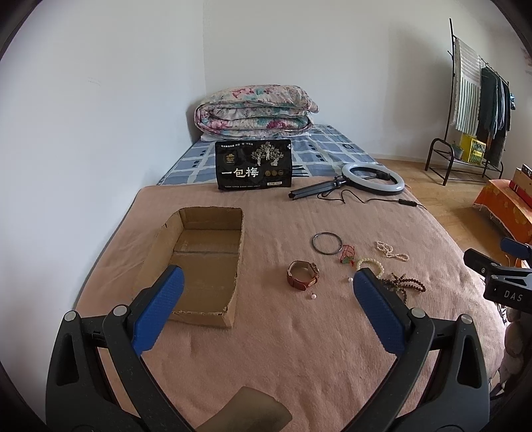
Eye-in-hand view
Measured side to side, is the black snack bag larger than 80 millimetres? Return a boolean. true
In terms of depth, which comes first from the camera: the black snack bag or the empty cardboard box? The empty cardboard box, it seems.
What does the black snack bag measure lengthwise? 234 millimetres.
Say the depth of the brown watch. Its depth is about 374 millimetres.
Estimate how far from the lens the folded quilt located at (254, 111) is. It's roughly 1120 millimetres from the lens.
